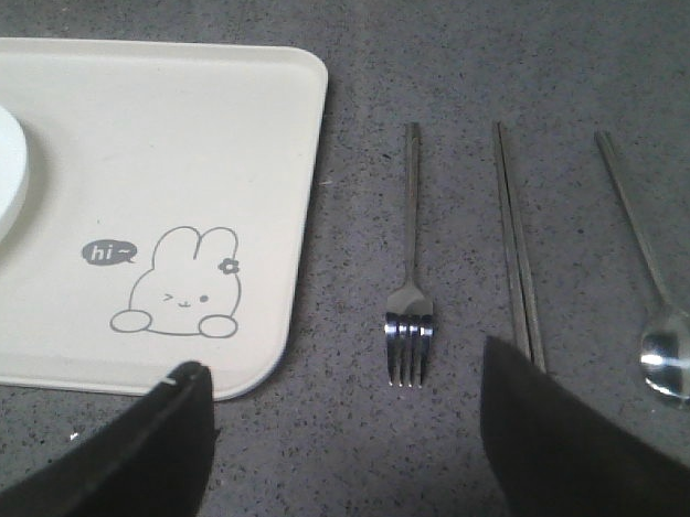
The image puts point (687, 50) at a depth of 0.406 meters.
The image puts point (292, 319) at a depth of 0.290 meters.
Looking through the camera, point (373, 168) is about 0.349 meters away.
